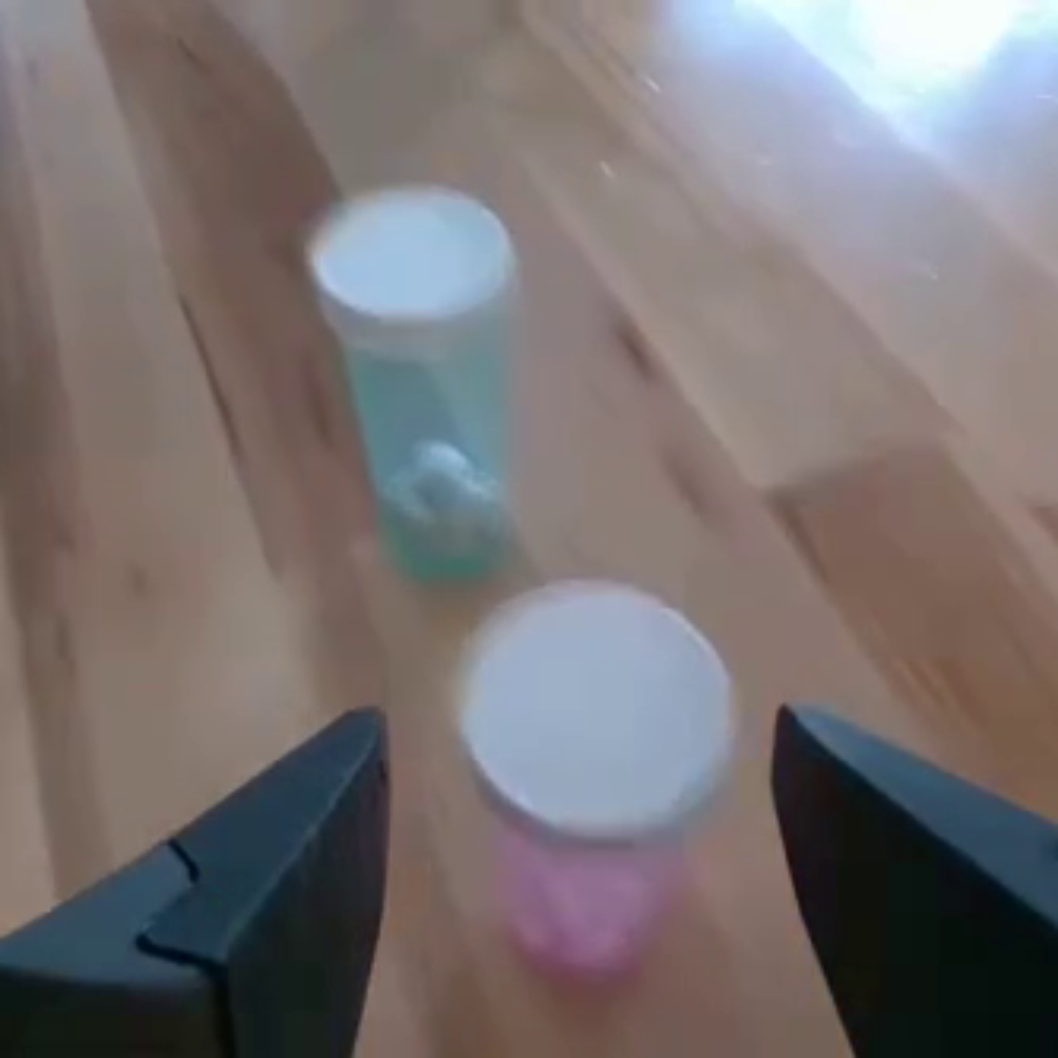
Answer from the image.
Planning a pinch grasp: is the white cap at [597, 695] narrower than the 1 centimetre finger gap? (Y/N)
N.
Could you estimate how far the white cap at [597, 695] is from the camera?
Roughly 10.0 centimetres.
